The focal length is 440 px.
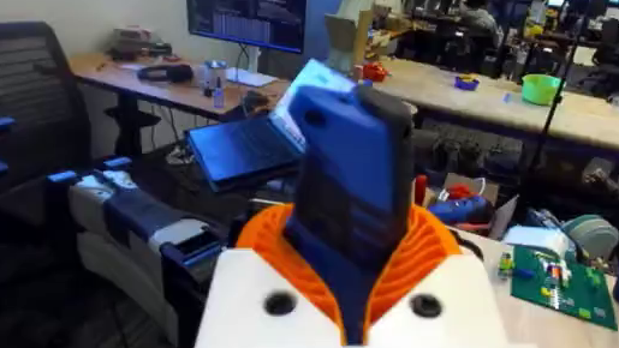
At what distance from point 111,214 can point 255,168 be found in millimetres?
579

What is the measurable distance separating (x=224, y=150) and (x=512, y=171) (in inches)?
88.01

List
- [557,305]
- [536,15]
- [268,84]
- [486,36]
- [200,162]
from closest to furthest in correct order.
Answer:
[557,305] → [200,162] → [268,84] → [486,36] → [536,15]

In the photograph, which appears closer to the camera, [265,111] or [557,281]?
[557,281]

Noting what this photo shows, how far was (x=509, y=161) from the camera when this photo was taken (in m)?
2.849

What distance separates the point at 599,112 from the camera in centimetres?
227.3

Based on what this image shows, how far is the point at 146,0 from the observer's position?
2550mm

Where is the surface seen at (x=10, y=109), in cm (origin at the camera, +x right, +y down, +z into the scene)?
(-109.8, -23.7, 169.9)

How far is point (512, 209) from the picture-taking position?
105.3 cm

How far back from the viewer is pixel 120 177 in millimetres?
524

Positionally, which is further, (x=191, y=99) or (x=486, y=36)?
(x=486, y=36)

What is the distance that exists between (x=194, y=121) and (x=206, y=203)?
81.4cm

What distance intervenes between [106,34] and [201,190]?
0.955 metres

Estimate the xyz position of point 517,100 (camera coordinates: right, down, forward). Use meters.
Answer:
(1.133, -0.404, 2.331)

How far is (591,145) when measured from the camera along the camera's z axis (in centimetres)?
187.2

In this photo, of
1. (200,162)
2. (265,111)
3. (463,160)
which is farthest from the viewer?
(463,160)

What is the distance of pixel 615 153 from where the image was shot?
184.1 centimetres

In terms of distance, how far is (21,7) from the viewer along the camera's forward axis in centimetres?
199.8

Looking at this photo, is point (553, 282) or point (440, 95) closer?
point (553, 282)

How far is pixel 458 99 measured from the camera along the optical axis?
7.339 ft

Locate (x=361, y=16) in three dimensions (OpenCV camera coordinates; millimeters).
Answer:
(278, -847, 2354)

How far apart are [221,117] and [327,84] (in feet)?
1.952

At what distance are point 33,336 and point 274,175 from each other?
1253mm
